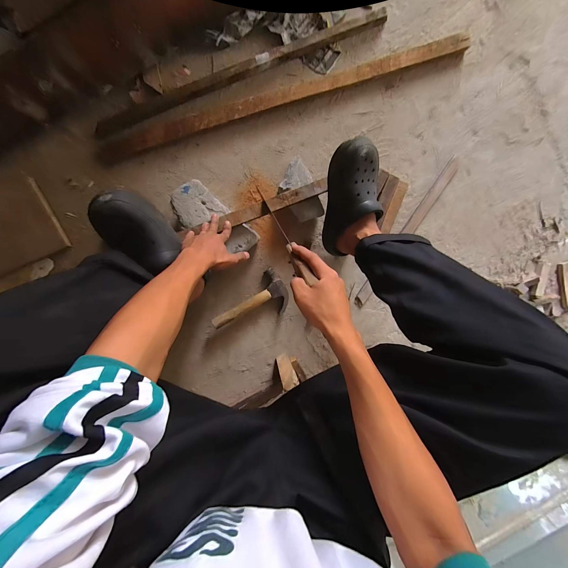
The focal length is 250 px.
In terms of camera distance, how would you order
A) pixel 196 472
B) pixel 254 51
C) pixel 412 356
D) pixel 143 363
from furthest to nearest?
pixel 254 51 > pixel 412 356 > pixel 196 472 > pixel 143 363

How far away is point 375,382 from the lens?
0.30m

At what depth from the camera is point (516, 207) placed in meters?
0.75

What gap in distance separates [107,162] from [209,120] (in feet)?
0.91

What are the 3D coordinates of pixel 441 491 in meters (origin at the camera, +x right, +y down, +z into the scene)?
(0.161, 0.212, 0.255)

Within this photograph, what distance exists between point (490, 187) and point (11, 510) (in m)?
1.05

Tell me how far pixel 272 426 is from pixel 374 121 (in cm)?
77.2

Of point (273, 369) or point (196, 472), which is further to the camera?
point (273, 369)

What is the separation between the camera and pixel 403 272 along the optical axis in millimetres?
438

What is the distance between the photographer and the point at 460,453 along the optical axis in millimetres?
296

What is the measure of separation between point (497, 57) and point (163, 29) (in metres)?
0.89

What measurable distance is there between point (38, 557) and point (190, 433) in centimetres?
20.2

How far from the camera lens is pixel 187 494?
301mm

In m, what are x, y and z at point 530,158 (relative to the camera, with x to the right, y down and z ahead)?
(0.731, -0.372, 0.740)

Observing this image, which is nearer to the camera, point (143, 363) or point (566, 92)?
point (143, 363)

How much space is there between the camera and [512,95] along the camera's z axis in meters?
0.71

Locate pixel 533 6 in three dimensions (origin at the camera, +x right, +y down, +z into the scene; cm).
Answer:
(69.4, -77.0, 69.3)

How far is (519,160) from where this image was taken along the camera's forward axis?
2.422 ft

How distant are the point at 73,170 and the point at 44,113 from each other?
4.73 inches

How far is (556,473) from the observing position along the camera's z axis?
0.67 meters

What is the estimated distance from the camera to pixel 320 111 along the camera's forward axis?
2.169 ft

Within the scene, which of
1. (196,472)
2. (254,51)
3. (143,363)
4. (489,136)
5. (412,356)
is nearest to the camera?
(143,363)

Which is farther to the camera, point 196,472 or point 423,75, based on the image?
point 423,75
